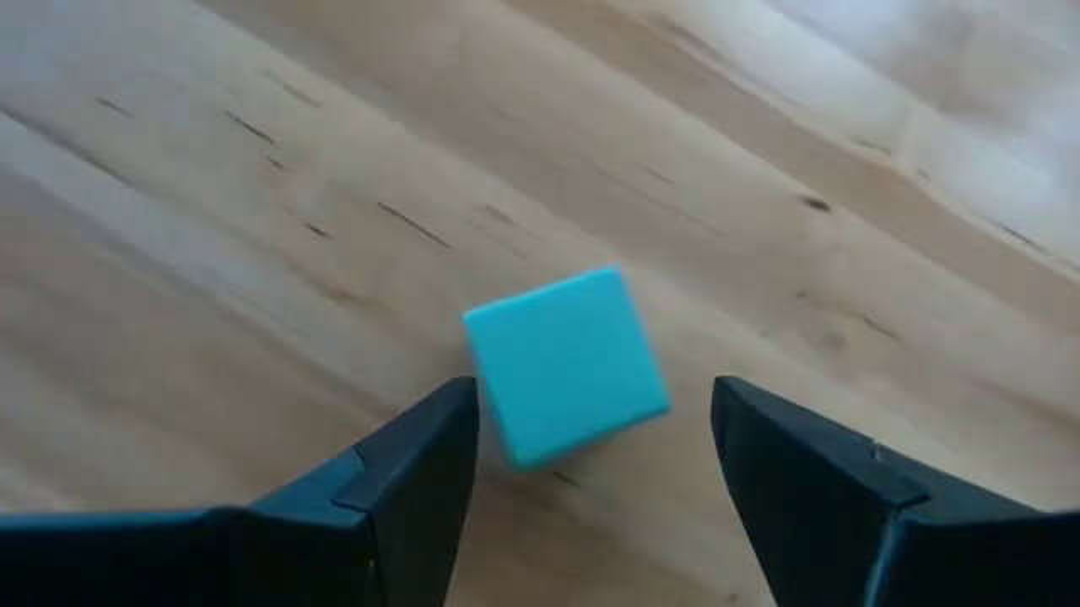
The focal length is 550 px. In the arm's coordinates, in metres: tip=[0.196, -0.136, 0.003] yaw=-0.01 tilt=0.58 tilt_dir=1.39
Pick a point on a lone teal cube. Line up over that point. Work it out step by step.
Lone teal cube: pixel (564, 365)
Going straight down, the gripper lands at: (605, 398)
Offset right in the image ~ -0.009 m
Offset up in the image ~ 0.005 m
Image right, in the arm's axes = (cos(yaw), sin(yaw)) = (cos(-0.01), sin(-0.01)) = (1.000, -0.010)
Image up, in the arm's axes = (-sin(yaw), cos(yaw)) = (0.010, 1.000)
Move = offset right * image right + offset up * image up = -0.009 * (1.000, -0.010) + 0.005 * (0.010, 1.000) = (-0.009, 0.005) m
Target = tip + move = (0.196, -0.136) + (-0.009, 0.005) = (0.187, -0.131) m
Length of the move = sqrt((-0.009)**2 + 0.005**2) = 0.010 m
Lined up before moving (within 0.02 m)? 0.010 < 0.02, so yes
